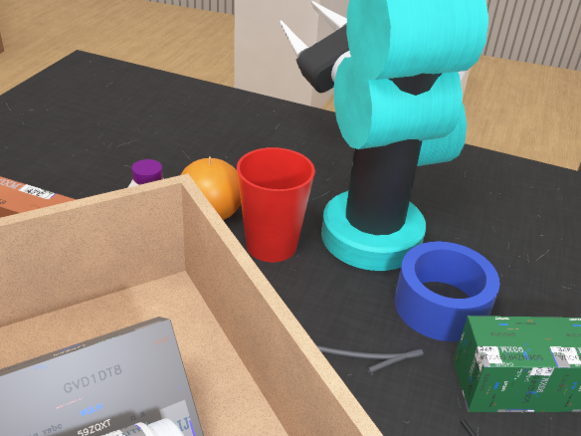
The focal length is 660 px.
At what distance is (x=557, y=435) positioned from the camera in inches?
23.03

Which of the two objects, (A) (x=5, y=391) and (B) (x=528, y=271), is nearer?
(A) (x=5, y=391)

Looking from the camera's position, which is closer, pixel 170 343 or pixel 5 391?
pixel 5 391

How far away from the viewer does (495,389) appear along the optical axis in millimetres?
581

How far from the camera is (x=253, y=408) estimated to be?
23.19 inches

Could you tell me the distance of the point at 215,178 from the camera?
756 mm

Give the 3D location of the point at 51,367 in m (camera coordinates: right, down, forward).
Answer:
(-0.172, 0.108, 0.485)

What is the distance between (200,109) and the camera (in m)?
1.02

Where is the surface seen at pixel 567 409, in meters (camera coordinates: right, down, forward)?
(0.260, 0.180, 0.603)

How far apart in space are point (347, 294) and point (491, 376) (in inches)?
7.64

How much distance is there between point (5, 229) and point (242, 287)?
0.702 feet

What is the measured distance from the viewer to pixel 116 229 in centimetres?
64.9

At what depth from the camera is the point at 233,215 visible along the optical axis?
814 mm

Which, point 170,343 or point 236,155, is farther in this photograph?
point 236,155

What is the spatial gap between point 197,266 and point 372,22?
0.30m

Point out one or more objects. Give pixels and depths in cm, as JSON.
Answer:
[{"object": "box", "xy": [542, 364], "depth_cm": 56.6}, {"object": "cup", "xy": [274, 207], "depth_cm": 69.0}]

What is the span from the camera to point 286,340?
51.6 cm

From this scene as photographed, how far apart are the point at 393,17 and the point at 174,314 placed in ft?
1.17
